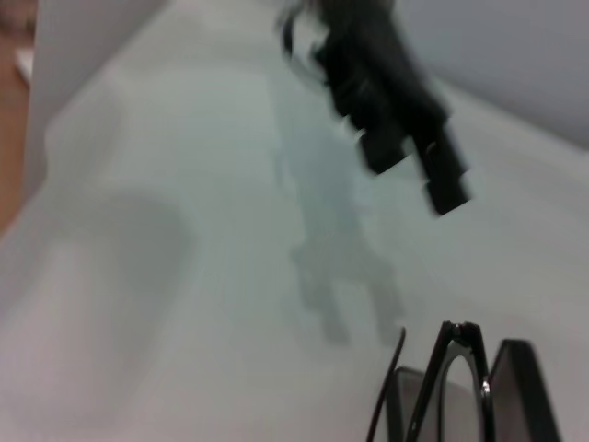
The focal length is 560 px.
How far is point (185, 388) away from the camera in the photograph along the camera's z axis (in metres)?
0.40

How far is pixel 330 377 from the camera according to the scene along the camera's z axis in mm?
429

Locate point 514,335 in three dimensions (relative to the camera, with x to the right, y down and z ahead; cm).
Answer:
(18.7, 9.9, 49.0)

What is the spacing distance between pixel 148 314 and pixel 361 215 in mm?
217

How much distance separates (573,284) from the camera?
0.56m

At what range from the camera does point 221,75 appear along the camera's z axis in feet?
1.96

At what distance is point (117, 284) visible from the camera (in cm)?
43.8

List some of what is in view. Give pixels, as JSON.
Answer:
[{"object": "case", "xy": [515, 396]}, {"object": "glasses", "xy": [452, 392]}]

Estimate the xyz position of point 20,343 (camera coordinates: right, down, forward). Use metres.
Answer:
(-0.196, 0.085, 0.395)

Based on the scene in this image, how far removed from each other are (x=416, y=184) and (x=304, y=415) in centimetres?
27.5

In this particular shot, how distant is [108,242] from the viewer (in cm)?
45.9

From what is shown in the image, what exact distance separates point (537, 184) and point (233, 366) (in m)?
0.43

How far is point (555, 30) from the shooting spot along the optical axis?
2.154ft

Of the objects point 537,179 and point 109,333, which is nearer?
point 109,333

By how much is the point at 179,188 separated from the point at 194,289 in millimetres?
105

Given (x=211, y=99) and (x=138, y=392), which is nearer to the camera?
(x=138, y=392)

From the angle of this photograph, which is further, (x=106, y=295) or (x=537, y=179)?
(x=537, y=179)

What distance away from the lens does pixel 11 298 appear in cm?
41.3
